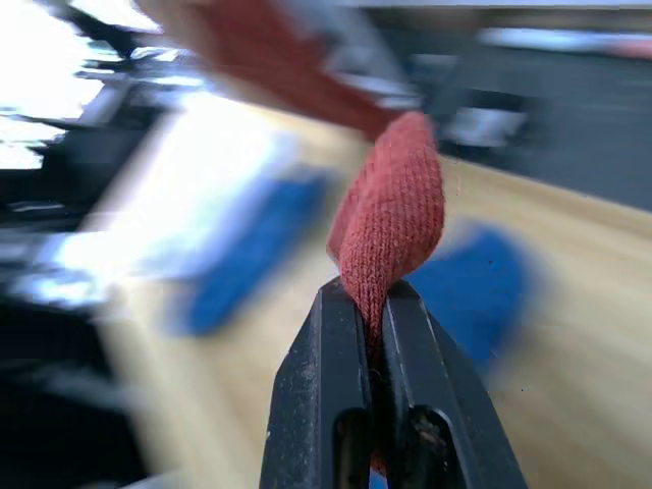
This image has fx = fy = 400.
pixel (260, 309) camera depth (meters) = 0.301
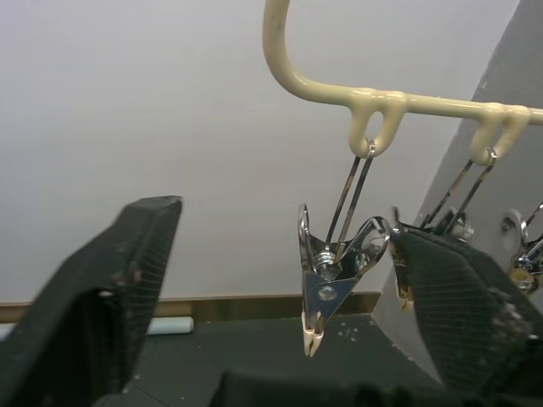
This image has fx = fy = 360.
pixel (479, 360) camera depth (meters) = 0.070
